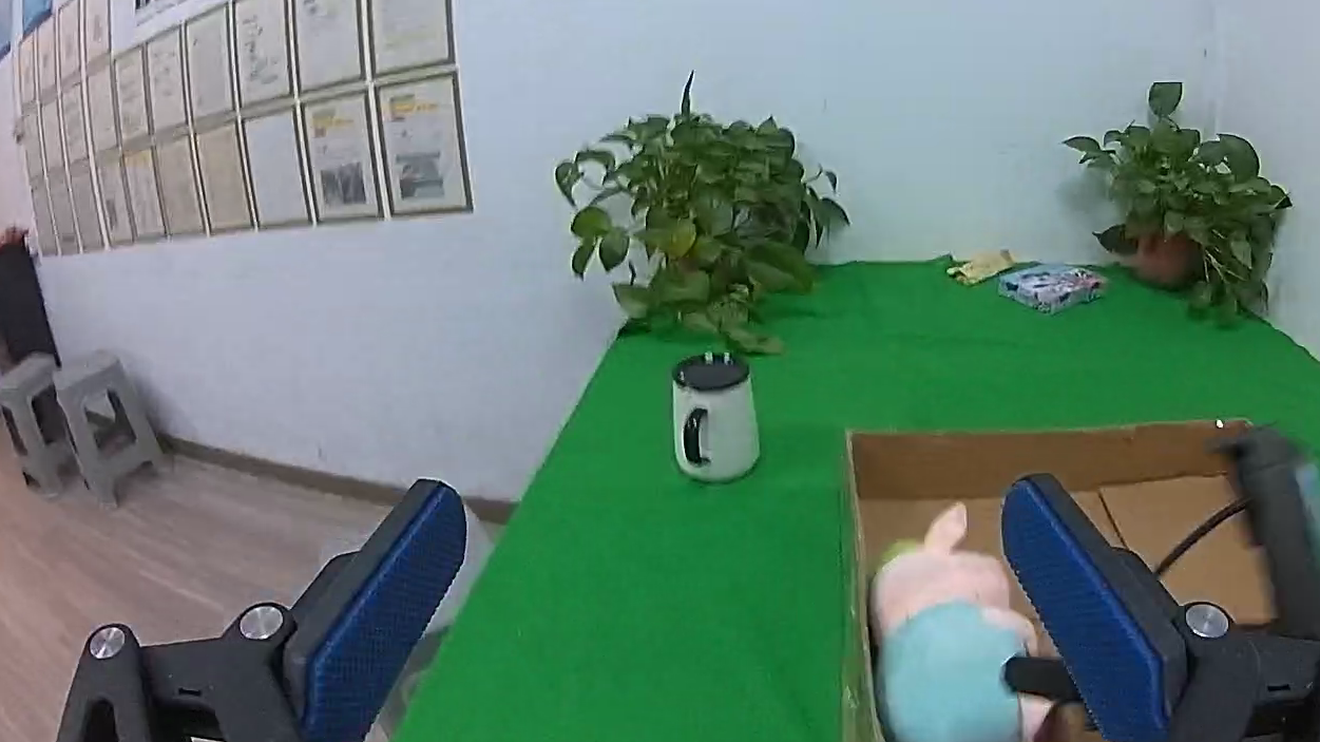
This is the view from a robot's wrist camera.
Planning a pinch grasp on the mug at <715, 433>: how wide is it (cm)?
8.8 cm.
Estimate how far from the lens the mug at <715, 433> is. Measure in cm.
68.9 cm.
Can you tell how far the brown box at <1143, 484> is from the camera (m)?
0.597 m.
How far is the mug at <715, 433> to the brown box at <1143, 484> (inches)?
19.3 in.
